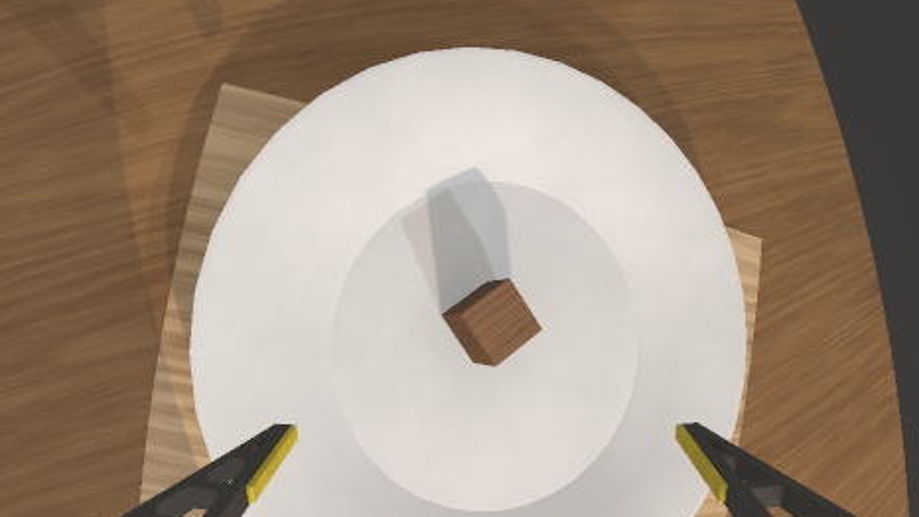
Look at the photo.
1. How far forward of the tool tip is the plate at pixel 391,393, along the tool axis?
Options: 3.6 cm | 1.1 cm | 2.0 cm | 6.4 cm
6.4 cm
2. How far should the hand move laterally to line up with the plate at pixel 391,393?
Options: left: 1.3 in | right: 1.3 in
left: 1.3 in
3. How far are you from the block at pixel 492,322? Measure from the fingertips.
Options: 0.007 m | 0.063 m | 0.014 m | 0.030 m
0.063 m
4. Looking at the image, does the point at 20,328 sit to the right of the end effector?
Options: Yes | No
No
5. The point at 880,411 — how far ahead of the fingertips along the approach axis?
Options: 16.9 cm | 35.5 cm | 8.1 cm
16.9 cm
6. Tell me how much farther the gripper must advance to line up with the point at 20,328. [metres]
0.024 m
